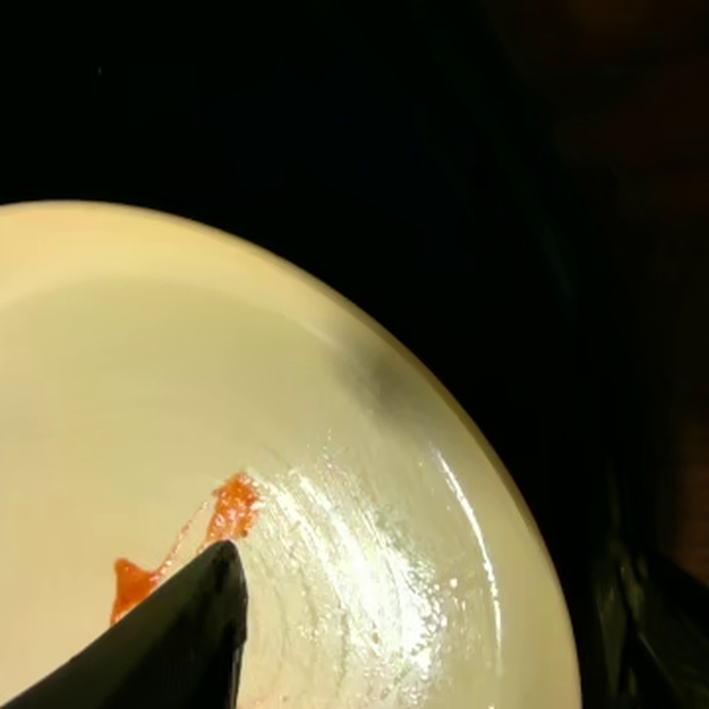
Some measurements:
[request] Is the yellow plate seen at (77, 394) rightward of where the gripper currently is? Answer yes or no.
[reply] no
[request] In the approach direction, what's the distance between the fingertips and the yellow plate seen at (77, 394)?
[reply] 5.3 cm more.
